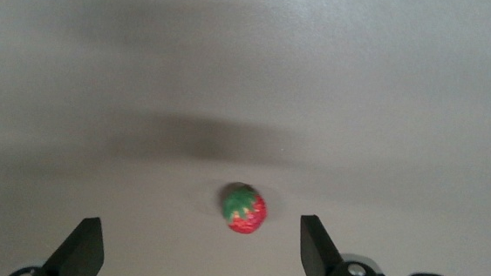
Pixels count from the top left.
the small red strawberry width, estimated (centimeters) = 2.9
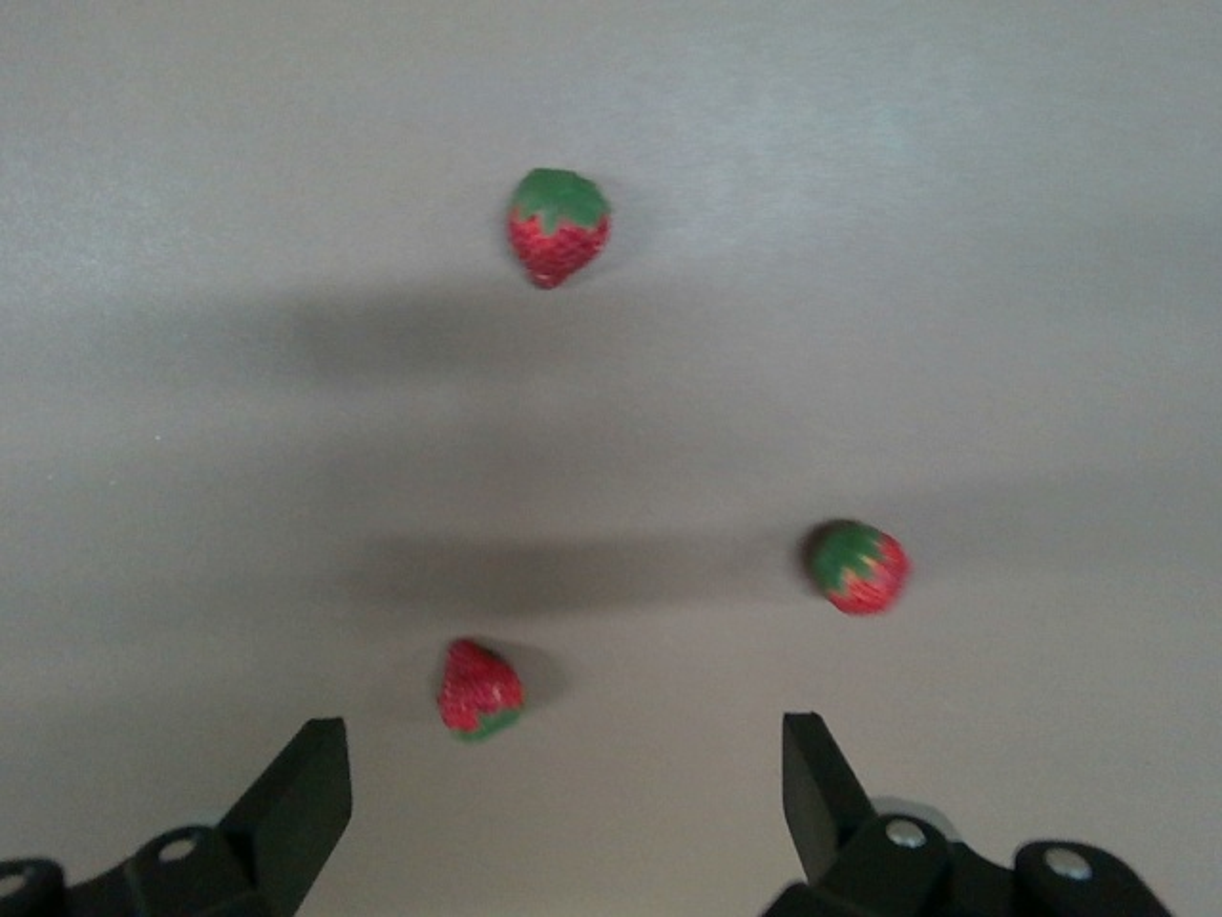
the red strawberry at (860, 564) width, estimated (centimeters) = 3.3
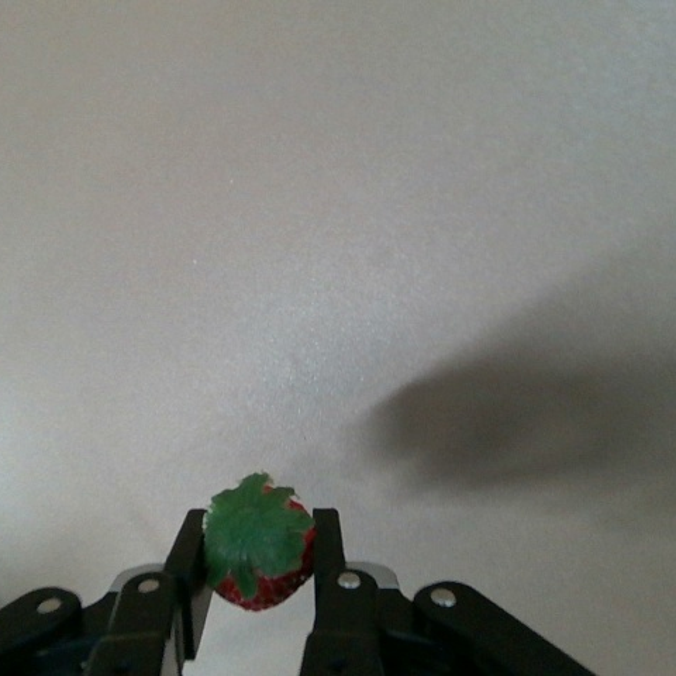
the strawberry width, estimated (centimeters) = 2.8
